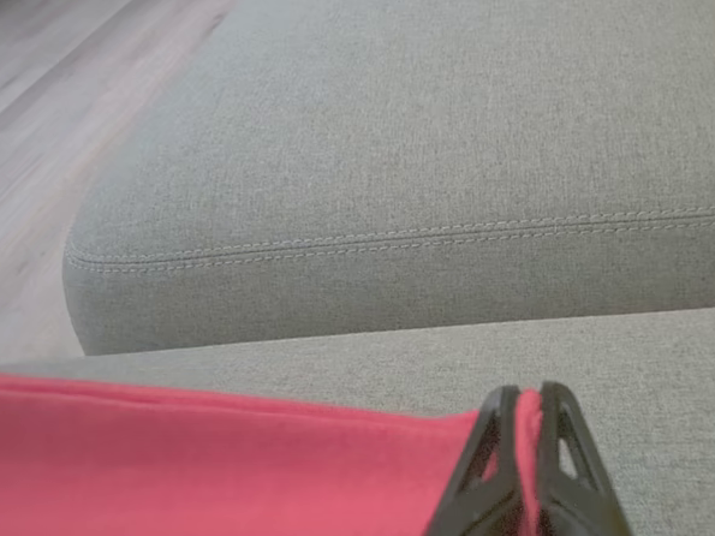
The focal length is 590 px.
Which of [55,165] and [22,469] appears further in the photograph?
[55,165]

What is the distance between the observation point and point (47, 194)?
51.77 inches

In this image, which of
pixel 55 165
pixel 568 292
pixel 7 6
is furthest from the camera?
pixel 7 6

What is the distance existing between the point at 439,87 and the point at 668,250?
0.618ft

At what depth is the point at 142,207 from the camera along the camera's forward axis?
433 mm

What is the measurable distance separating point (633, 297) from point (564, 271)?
0.043 m

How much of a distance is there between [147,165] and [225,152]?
60 mm

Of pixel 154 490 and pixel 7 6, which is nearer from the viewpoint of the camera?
pixel 154 490

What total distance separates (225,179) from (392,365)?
0.217 metres

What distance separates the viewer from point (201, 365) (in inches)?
11.22

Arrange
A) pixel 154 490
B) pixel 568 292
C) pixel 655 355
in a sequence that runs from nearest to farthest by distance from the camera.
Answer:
pixel 154 490, pixel 655 355, pixel 568 292

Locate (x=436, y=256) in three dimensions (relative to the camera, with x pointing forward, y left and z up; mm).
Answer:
(347, -45, 7)

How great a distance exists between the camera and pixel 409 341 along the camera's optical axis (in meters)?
0.263

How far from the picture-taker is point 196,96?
20.00 inches

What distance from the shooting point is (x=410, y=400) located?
218mm

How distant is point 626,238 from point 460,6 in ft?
0.867

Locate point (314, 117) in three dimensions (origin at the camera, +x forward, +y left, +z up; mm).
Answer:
(429, 25, 98)

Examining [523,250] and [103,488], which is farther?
[523,250]

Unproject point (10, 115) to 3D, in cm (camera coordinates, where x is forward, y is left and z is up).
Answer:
(168.6, 78.9, 34.4)

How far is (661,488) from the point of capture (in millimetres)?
154

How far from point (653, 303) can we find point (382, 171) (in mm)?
179

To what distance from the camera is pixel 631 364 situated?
0.206 meters

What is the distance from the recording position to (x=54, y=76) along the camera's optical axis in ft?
5.977
